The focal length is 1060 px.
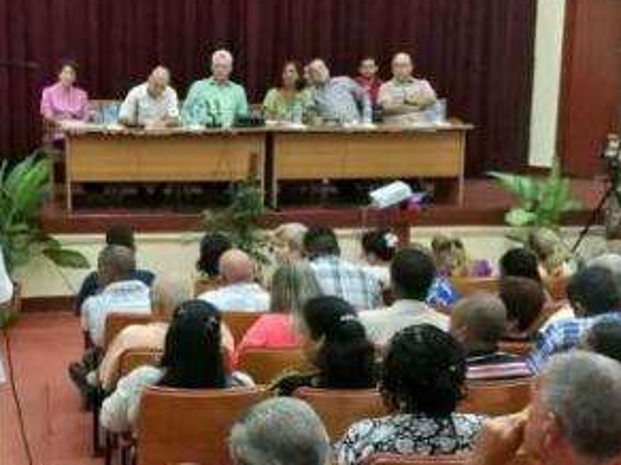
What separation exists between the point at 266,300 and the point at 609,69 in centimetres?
663

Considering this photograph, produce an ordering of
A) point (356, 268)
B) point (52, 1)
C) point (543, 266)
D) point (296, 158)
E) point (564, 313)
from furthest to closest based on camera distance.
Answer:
point (52, 1) → point (296, 158) → point (543, 266) → point (356, 268) → point (564, 313)

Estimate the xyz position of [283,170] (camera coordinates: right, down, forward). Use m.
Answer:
(-0.20, -0.46, 8.02)

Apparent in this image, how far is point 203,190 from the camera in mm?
8547

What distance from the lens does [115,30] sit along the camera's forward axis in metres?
9.83

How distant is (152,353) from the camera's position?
355cm

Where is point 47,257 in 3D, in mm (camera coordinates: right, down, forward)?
(-1841, 177, 7329)

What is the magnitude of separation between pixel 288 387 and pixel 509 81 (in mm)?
8374

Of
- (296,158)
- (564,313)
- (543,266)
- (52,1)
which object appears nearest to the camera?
(564,313)

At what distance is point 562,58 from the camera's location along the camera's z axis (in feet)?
34.3

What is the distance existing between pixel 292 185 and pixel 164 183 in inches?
47.2

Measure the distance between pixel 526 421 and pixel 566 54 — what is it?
8.80m

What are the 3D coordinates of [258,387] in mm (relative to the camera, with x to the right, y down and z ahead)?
(-154, 457, 3115)

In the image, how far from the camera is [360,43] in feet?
34.7

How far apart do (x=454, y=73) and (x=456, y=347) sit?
339 inches

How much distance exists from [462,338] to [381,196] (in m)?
4.38

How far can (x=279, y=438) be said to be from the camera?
6.30 feet

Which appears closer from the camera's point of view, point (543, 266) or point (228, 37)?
point (543, 266)

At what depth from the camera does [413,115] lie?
8.56m

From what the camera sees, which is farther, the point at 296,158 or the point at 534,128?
the point at 534,128

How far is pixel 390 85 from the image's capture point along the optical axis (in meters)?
8.85

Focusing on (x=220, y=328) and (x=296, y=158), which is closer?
(x=220, y=328)

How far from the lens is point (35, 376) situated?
18.9ft
